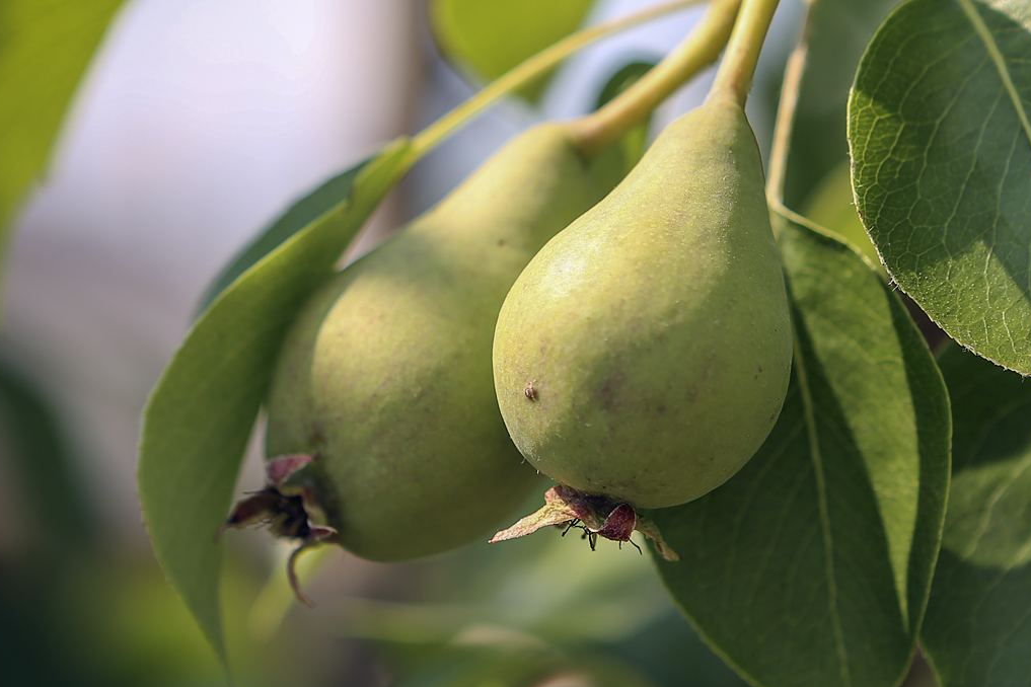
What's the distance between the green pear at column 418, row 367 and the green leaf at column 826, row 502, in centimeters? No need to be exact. about 5 cm
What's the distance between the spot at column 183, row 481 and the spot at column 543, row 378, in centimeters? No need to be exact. about 5 cm
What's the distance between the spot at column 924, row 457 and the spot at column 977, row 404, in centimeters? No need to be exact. about 2 cm
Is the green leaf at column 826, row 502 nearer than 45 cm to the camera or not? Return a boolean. true
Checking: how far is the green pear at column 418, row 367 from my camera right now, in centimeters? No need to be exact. about 18 cm
